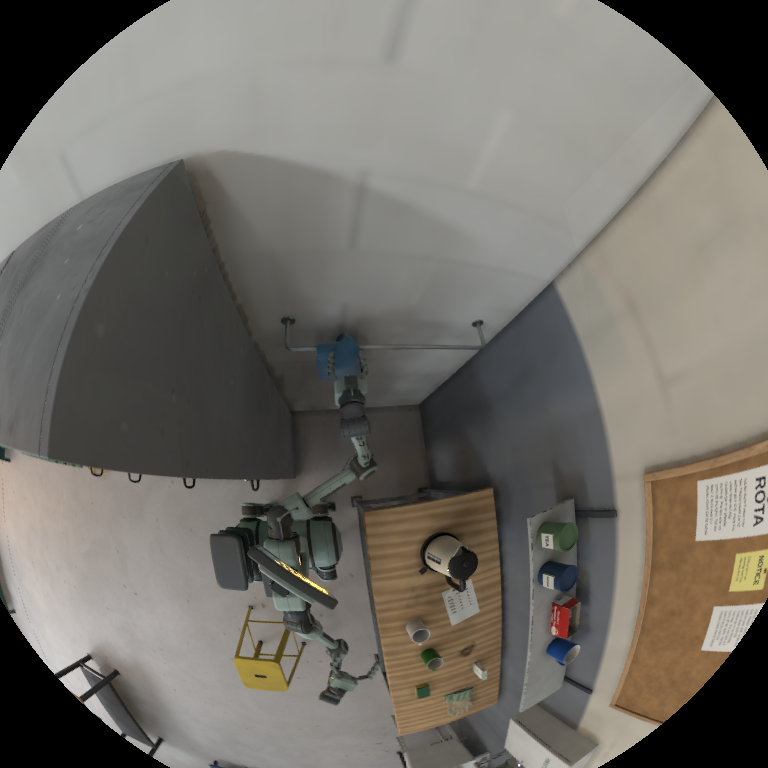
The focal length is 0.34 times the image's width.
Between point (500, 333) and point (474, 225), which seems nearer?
point (474, 225)

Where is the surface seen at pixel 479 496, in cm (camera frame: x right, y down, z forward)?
(42.7, 50.3, 106.0)

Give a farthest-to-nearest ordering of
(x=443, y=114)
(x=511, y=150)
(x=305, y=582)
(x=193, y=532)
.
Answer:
(x=193, y=532)
(x=305, y=582)
(x=511, y=150)
(x=443, y=114)

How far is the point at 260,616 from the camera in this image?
1.278 meters

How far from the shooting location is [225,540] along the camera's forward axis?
0.775 m

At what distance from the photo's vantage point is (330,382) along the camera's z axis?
4.646 ft

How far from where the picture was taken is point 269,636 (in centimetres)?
121.9

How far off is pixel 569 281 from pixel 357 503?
59.73 inches

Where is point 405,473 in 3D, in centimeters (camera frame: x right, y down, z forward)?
(16.1, 66.9, 189.9)

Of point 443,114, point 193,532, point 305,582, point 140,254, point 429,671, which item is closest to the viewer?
point 140,254

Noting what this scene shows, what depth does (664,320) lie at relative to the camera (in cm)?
35.8

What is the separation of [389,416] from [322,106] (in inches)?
75.54

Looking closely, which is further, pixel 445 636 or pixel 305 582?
pixel 445 636

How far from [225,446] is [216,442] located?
0.055 meters

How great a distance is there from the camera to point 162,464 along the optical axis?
0.270 metres

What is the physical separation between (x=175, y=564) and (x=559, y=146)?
2.883 meters

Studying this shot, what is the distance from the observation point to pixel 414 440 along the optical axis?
6.566 ft

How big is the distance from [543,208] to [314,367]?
108.5 centimetres

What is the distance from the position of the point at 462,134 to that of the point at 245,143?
1.238ft

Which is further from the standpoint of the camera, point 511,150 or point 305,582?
point 305,582

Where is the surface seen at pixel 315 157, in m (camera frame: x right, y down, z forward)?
(-0.121, -0.400, 0.336)

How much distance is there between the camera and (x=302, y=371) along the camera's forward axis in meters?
1.230

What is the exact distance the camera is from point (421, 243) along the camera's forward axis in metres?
0.579
